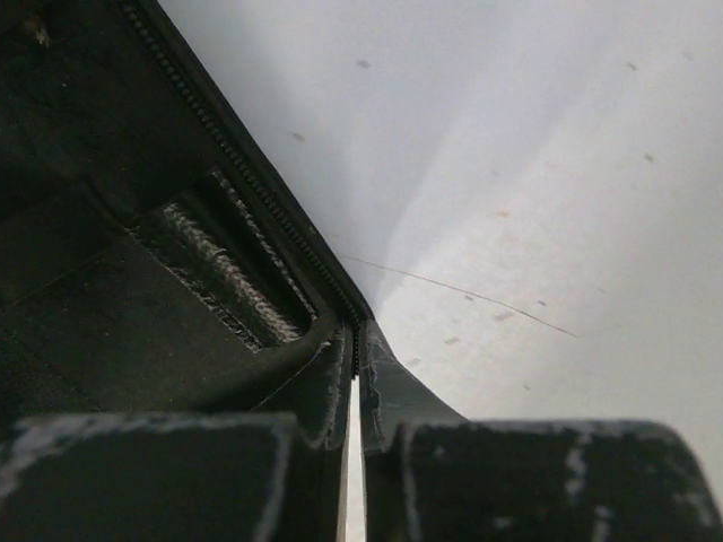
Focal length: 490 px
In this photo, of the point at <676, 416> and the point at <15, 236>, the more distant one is the point at <676, 416>.
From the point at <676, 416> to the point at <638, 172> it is 11.6 cm.
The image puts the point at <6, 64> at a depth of 11.3 cm.
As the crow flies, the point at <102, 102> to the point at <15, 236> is 4.5 cm.
